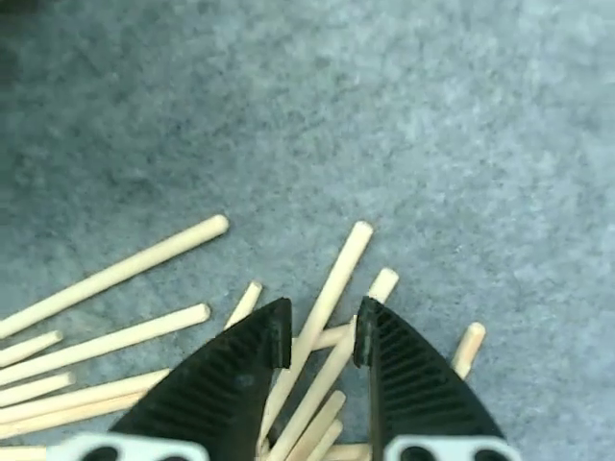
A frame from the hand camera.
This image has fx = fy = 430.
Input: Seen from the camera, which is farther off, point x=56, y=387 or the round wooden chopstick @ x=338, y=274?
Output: point x=56, y=387
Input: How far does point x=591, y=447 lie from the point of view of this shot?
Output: 15.9 cm
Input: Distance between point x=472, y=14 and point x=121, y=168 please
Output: 10.4 cm
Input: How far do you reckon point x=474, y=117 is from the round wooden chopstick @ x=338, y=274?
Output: 5.9 cm
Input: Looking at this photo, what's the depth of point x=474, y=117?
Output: 11.8 cm
